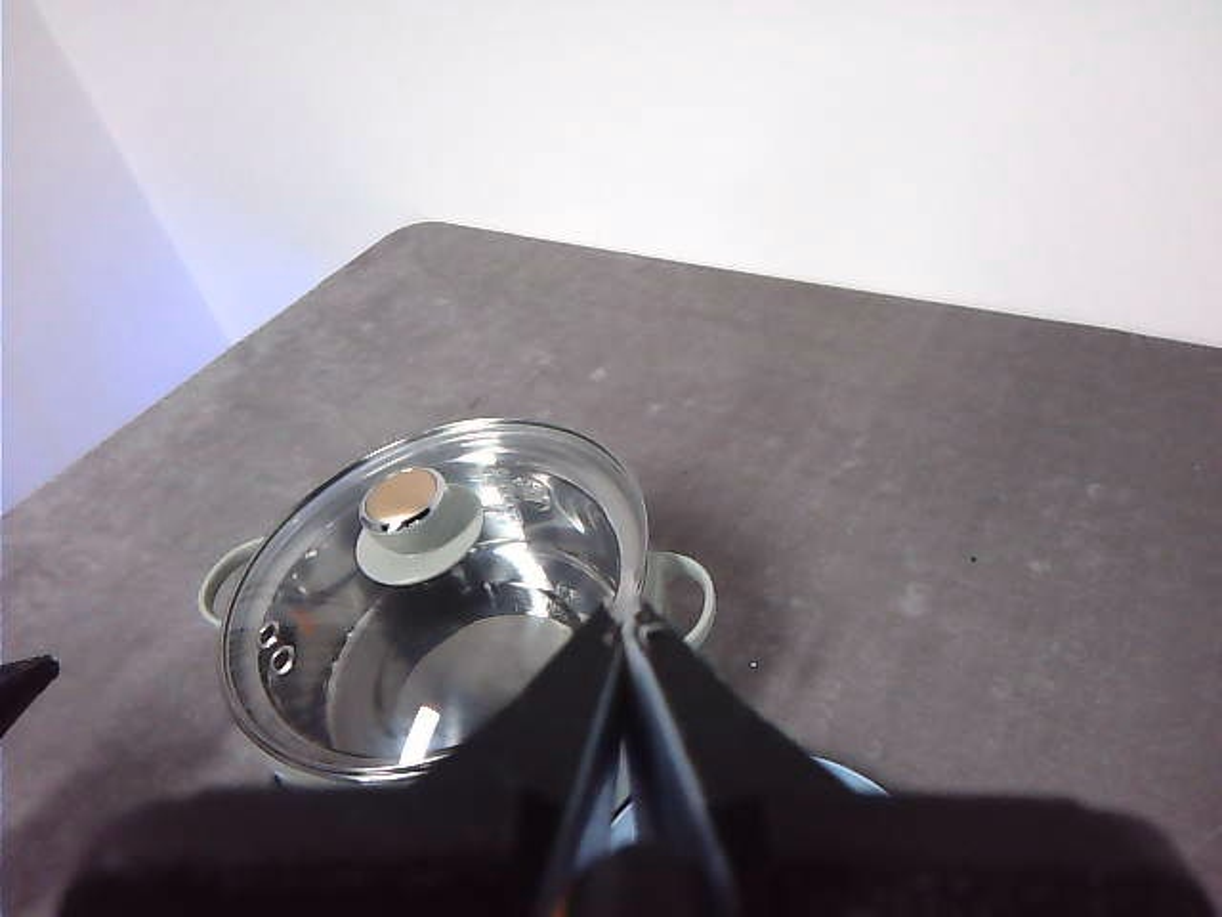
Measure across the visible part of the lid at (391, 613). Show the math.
Physical size ≈ 23.7 cm
Opposite edges: (245, 728), (603, 448)
Size in the image = √((603 − 245)² + (728 − 448)²) = 454 px
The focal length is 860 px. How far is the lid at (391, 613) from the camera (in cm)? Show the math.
Distance = focal length × physical size ÷ size in the image = 860 × 23.7 ÷ 454 = 44.9 cm
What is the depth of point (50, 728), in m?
0.609
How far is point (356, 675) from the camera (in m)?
0.546
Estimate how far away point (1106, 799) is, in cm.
45.9
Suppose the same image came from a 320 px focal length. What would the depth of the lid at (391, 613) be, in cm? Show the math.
Distance = focal length × physical size ÷ size in the image = 320 × 23.7 ÷ 454 = 16.7 cm
